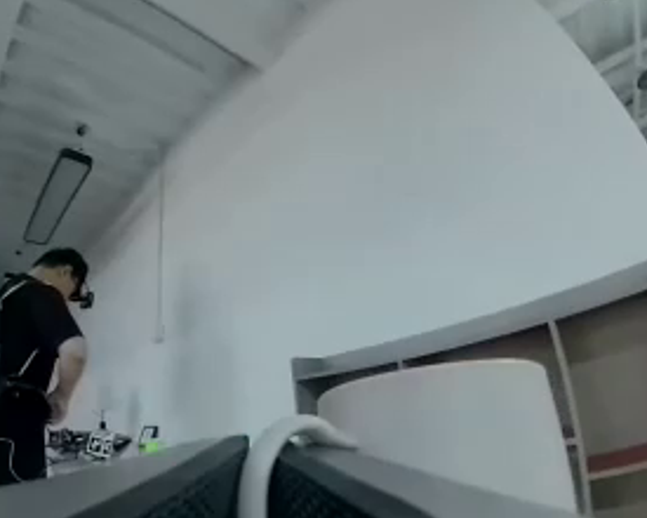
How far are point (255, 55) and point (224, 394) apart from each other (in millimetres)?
1548

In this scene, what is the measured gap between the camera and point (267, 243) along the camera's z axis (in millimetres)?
1313

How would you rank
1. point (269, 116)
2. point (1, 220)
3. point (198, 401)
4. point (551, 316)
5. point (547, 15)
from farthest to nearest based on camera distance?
point (1, 220) > point (269, 116) > point (198, 401) > point (547, 15) > point (551, 316)

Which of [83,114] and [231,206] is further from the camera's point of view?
[83,114]

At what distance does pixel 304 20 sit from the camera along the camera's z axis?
60.12 inches

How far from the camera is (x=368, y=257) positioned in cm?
102.5

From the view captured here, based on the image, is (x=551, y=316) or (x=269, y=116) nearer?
(x=551, y=316)

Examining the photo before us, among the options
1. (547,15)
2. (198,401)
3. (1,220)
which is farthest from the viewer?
(1,220)

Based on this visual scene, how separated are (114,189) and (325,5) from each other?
197.9cm

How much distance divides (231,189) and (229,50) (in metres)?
0.702

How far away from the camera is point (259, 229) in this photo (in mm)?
1362

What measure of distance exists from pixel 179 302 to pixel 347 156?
1056mm

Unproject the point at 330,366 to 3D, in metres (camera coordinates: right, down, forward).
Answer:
(0.024, 0.303, 0.985)

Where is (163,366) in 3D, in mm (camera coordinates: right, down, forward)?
(-783, 534, 1598)

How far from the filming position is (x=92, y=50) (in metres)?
1.449

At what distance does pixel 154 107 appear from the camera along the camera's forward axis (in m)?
1.883

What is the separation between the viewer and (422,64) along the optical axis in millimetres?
1051

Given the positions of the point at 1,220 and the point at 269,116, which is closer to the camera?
the point at 269,116

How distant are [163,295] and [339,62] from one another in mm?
1399

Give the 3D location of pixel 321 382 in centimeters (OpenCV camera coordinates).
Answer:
(-0.2, 34.4, 96.1)

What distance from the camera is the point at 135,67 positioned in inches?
63.71

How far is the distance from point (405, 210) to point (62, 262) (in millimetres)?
1203

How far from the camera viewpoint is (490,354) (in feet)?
2.490
